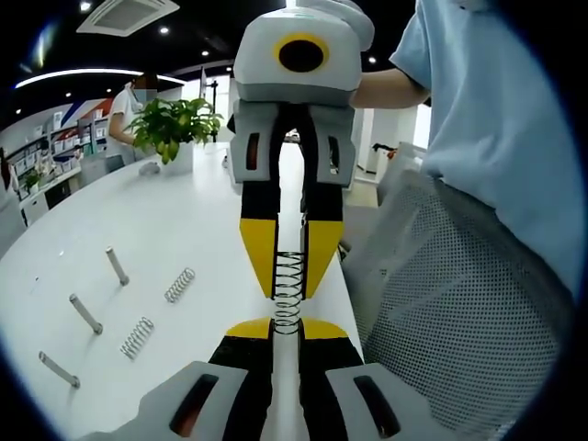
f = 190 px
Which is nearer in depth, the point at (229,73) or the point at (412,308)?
the point at (412,308)
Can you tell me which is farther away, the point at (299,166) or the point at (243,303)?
the point at (299,166)
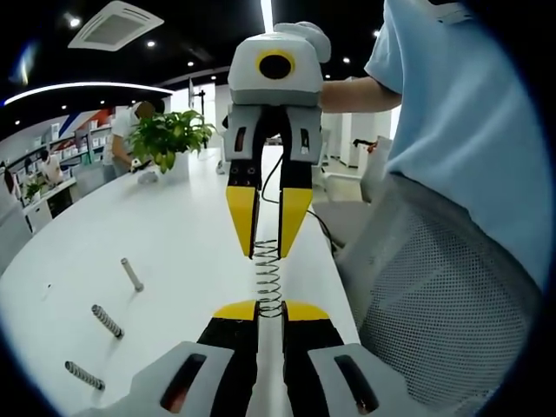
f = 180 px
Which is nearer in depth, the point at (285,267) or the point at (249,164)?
the point at (249,164)
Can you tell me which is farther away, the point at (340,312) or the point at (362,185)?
the point at (362,185)
